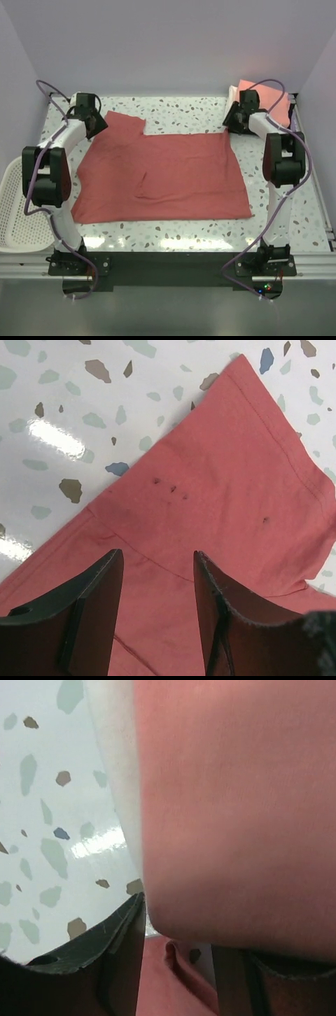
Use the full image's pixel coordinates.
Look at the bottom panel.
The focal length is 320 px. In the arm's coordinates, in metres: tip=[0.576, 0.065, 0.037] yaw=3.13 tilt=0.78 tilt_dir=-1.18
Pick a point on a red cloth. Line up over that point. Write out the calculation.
Red cloth: at (185, 987)
Spot straight below the gripper: (188, 892)
Gap right in the picture ≈ 0.007 m
Gap up in the picture ≈ -0.039 m
Picture right, in the arm's axes = (cos(yaw), sin(yaw)) = (cos(3.13), sin(3.13)) = (-1.000, 0.012)
Picture up, in the arm's axes = (-sin(yaw), cos(yaw)) = (-0.012, -1.000)
Move = gap right × picture right + gap up × picture up = 0.007 × (-1.000, 0.012) + (-0.039) × (-0.012, -1.000) = (-0.007, 0.039) m
New position = tip + move = (0.576, 0.065) + (-0.007, 0.039) = (0.569, 0.104) m
Distance to move = √((-0.007)² + 0.039²) = 0.040 m
Already lined up (within 0.02 m)? 0.040 ≥ 0.02, so no
